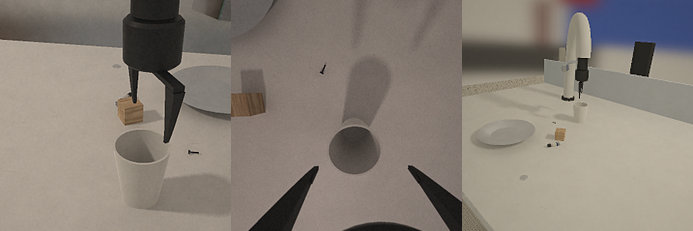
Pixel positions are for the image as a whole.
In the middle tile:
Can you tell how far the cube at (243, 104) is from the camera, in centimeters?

About 21.7 cm

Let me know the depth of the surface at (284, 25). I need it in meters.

About 0.226 m

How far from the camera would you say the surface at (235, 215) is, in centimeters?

About 31.1 cm

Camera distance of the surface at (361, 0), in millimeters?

About 212 mm

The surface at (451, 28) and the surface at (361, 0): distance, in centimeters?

About 16.9 cm

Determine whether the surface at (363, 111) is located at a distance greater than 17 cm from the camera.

Yes

